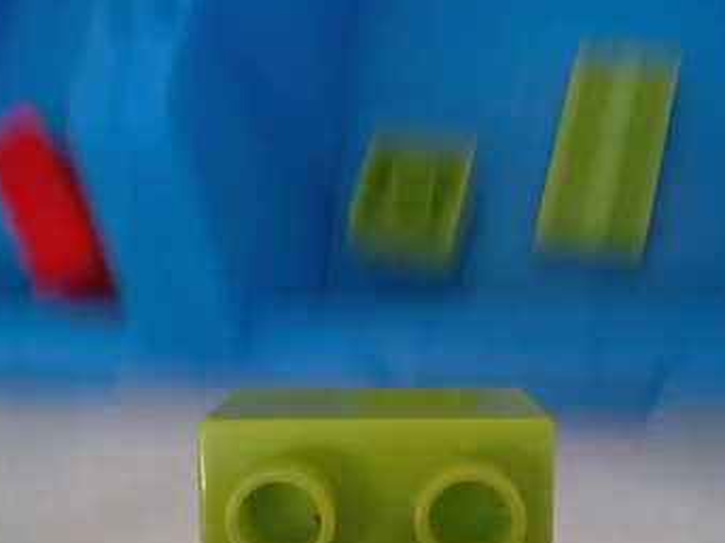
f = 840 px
**If I'm looking through this camera, how far away is the lime green lego at pixel x=378, y=522?
(A) 3.6 cm
(B) 7.4 cm**
B

**Length of the straight line joining the blue tray at pixel x=213, y=13 and the small green brick at pixel x=410, y=206?
(A) 4.1 cm
(B) 8.4 cm**
B

**How far is the small green brick at pixel x=410, y=206 from where the picture was taken?
(A) 24.8 cm
(B) 39.8 cm**
A

**Edge to edge, how wide is the small green brick at pixel x=410, y=206?
(A) 3.4 cm
(B) 7.2 cm
(C) 15.3 cm**
A

**From where this photo was taken, how far away is the blue tray?
(A) 18.7 cm
(B) 12.3 cm**
A

